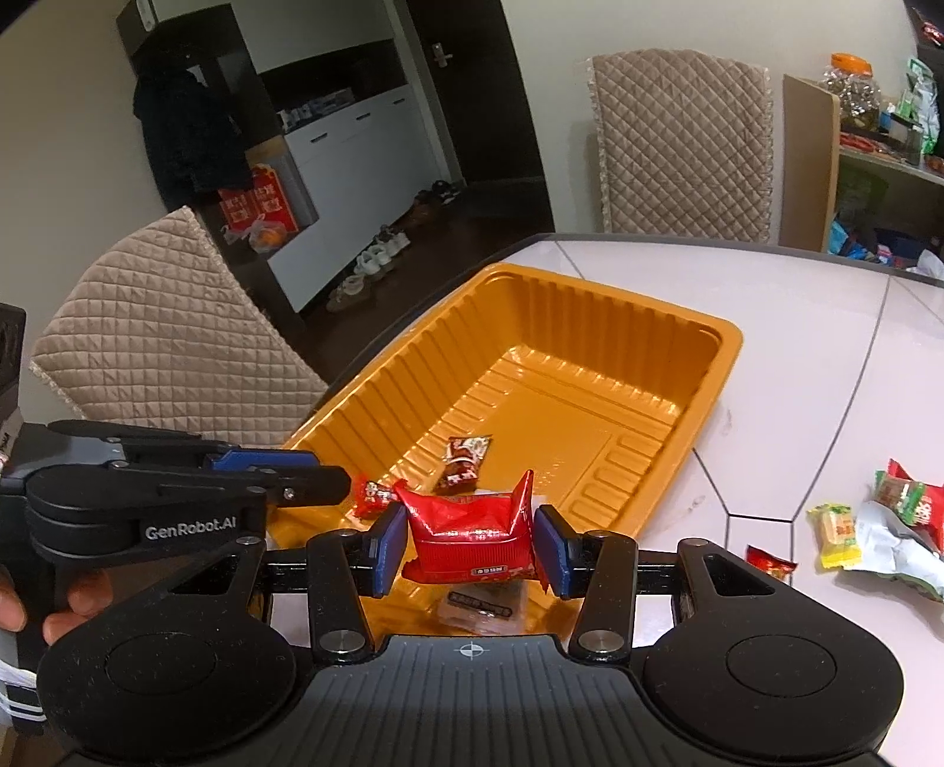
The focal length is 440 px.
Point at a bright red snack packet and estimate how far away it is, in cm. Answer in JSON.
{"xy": [466, 539], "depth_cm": 13.5}
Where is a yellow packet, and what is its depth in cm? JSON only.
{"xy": [831, 552], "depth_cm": 18.5}
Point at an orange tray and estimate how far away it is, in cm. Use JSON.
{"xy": [595, 387], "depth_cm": 33.0}
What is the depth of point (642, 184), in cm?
91.2
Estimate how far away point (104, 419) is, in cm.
58.6
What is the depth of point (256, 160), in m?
1.742
